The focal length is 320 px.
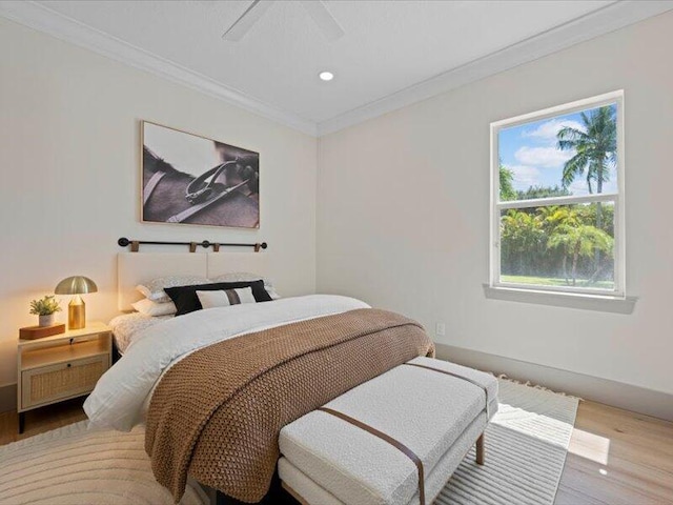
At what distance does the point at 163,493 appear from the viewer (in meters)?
1.49

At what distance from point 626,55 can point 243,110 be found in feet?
11.0

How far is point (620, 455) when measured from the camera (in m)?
1.77

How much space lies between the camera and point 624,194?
2.29 metres

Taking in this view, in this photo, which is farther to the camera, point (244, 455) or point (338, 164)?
point (338, 164)

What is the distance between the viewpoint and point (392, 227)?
3586 mm

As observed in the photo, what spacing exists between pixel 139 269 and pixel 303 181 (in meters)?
2.24

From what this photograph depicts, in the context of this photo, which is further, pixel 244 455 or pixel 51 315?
pixel 51 315

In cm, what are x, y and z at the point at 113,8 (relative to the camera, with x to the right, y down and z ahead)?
(-159, -173, 228)

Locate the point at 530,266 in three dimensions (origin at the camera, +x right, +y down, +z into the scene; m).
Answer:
(1.67, 0.12, 2.75)

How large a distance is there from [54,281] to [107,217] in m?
0.61

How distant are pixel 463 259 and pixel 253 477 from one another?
2538 mm

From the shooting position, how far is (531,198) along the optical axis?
2.78 m

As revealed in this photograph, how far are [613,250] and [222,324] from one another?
9.06ft

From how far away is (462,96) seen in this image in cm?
306

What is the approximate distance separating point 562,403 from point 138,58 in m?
4.37

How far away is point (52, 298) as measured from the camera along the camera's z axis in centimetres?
229

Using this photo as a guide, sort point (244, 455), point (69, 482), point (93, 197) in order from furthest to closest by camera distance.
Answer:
1. point (93, 197)
2. point (69, 482)
3. point (244, 455)

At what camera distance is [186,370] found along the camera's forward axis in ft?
4.59

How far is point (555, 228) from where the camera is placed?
2.64 metres

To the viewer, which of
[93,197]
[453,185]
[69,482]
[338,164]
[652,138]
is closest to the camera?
[69,482]

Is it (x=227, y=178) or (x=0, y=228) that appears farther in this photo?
(x=227, y=178)

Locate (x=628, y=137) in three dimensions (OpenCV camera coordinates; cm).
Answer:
(206, -81, 226)
